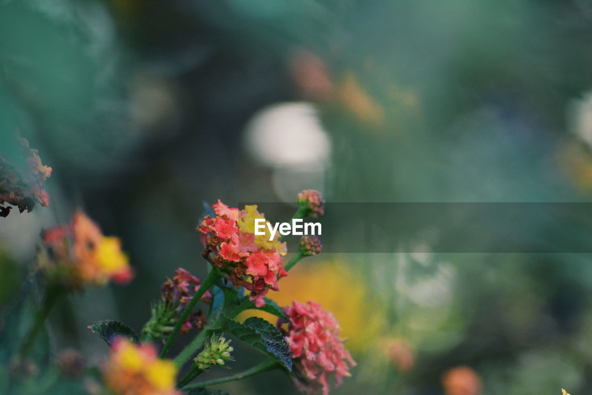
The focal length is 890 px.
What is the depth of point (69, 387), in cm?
21.1
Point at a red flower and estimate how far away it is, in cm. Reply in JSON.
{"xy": [315, 347], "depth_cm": 26.2}
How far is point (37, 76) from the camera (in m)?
0.28
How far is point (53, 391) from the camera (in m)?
0.21
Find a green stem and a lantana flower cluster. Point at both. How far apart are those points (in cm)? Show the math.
Green stem: pixel (236, 377), depth: about 26.2 cm
Lantana flower cluster: pixel (243, 250), depth: about 24.4 cm
Gap across the image: about 3.8 cm
Depth gap = 26.2 - 24.4 = 1.8 cm
Total distance = sqrt(gap across the image^2 + depth gap^2) = sqrt(3.8^2 + 1.8^2) = 4.2 cm
